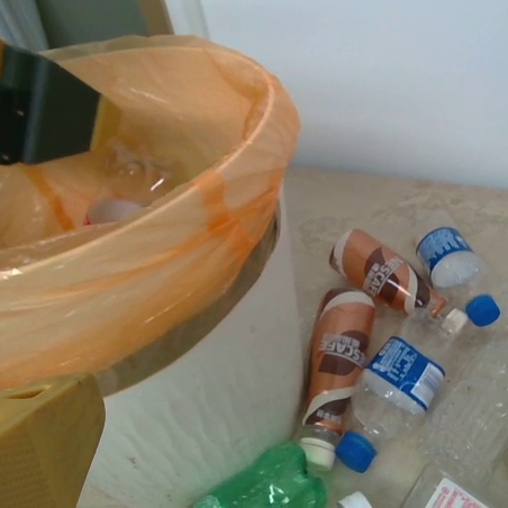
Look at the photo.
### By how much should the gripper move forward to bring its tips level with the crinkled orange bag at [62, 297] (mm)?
~73 millimetres

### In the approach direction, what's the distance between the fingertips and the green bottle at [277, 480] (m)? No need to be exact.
~0.14 metres

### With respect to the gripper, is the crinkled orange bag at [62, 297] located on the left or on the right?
left

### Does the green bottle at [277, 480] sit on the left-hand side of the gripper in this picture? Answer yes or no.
yes

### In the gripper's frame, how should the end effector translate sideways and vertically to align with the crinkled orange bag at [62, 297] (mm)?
left by 102 millimetres; down by 27 millimetres

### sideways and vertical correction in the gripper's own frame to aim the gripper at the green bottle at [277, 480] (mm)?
left by 33 millimetres; down by 239 millimetres

